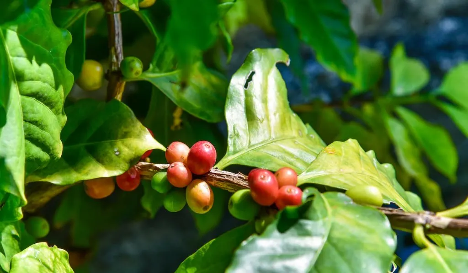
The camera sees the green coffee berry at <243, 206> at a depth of 26.5 centimeters.
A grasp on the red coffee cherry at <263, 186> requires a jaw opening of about 1.1 centimeters.
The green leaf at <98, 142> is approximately 3.8 centimeters in width.
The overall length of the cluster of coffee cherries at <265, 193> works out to 2.9 centimeters.
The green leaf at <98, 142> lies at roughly 30.4 centimeters from the camera.
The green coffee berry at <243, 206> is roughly 1.3 centimeters across.
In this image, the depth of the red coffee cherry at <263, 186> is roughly 25.6 centimeters.
